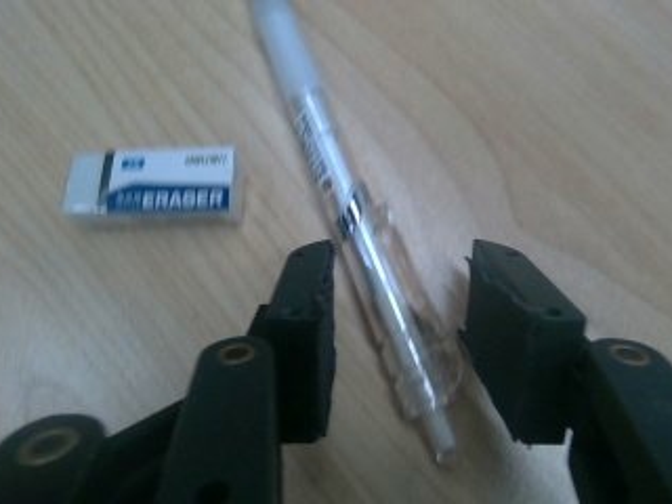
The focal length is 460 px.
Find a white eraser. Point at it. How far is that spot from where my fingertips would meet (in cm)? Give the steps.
Where the fingertips would meet: at (398, 278), depth ≈ 11.2 cm
White eraser: at (139, 183), depth ≈ 11.4 cm
Ahead = object depth − fingertip depth = 11.4 − 11.2 = 0.2 cm
Right of the fingertips ≈ -6.5 cm
Down from the fingertips ≈ -2.4 cm
Straight-line distance = √(ahead² + right² + down²) = √(0.2² + (-6.5)² + (-2.4)²) = 6.9 cm
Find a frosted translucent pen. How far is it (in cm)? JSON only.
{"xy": [421, 351], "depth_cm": 10.9}
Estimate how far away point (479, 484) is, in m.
0.102
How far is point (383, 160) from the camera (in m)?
0.127
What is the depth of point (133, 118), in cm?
13.4
